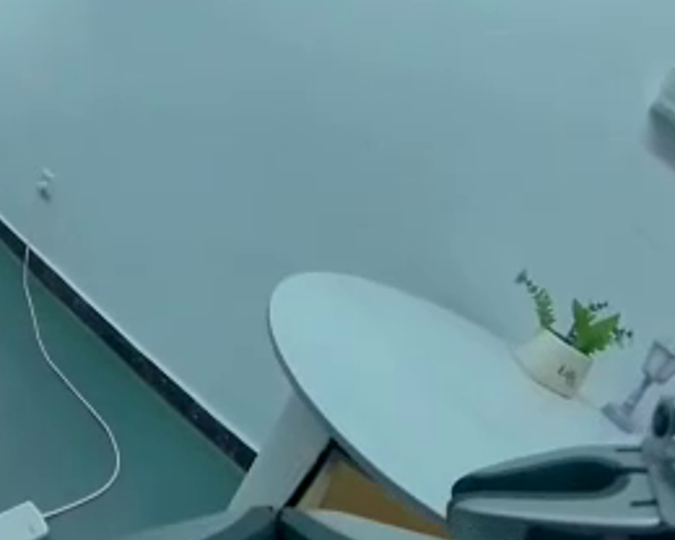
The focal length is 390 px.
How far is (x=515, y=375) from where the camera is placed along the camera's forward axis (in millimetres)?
621

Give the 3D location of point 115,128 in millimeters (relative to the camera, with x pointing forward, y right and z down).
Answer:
(1195, -746, -509)

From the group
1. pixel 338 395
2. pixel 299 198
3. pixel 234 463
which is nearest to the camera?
pixel 338 395

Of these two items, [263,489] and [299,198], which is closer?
[263,489]

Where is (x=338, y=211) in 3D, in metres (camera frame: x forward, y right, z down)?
(0.933, 0.004, -0.139)

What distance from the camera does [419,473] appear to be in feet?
0.897

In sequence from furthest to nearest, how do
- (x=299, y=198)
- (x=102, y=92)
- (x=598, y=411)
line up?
1. (x=102, y=92)
2. (x=299, y=198)
3. (x=598, y=411)

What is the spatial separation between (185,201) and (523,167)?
885 mm

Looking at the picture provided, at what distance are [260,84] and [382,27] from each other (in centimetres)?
33.6

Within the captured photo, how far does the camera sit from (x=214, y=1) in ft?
3.298

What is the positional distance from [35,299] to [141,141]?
0.840m

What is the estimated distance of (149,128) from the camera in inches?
44.63

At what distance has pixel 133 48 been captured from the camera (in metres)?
1.133

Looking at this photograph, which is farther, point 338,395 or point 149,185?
point 149,185

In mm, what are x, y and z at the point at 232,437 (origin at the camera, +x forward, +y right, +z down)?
(1110, -318, 519)

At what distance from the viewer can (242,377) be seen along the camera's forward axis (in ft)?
3.587

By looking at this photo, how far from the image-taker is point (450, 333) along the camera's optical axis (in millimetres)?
654

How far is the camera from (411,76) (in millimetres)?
843

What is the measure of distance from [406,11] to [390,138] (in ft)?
0.984

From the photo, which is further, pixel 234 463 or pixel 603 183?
pixel 234 463

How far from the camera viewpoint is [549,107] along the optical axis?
751 millimetres

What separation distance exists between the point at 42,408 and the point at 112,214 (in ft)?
2.288

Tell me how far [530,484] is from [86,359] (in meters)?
1.417
